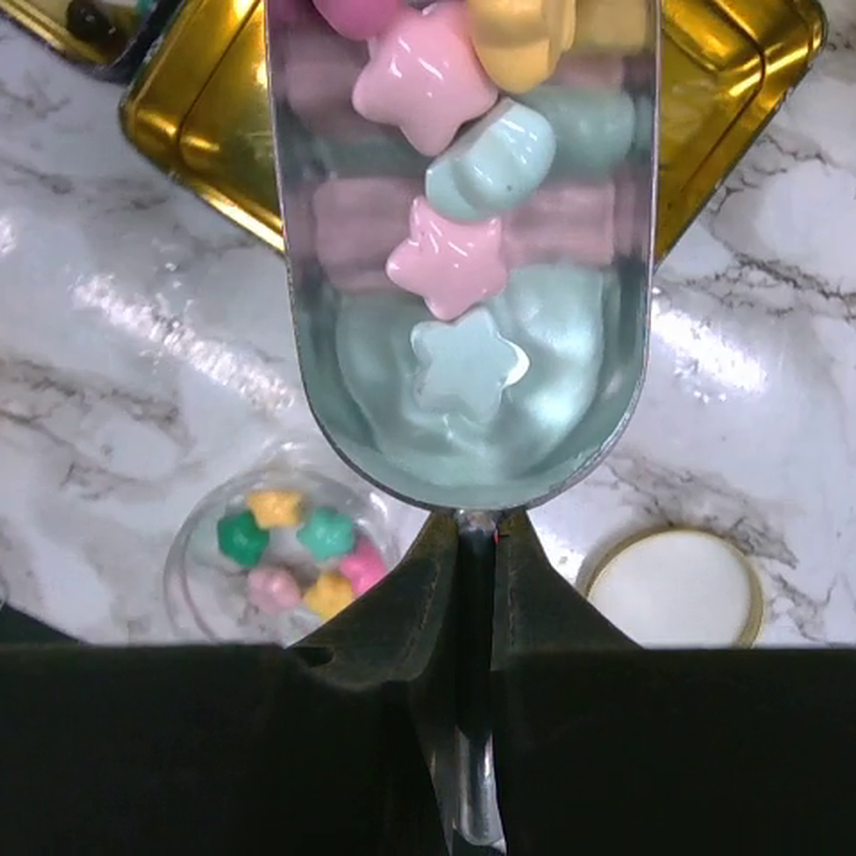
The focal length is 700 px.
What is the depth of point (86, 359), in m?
0.283
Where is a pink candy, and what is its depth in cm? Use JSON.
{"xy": [423, 84], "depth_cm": 10.3}
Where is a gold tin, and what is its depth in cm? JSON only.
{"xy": [193, 111], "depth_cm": 24.3}
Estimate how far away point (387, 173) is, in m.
0.111
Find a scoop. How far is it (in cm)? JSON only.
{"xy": [475, 414], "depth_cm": 12.1}
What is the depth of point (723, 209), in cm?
29.0
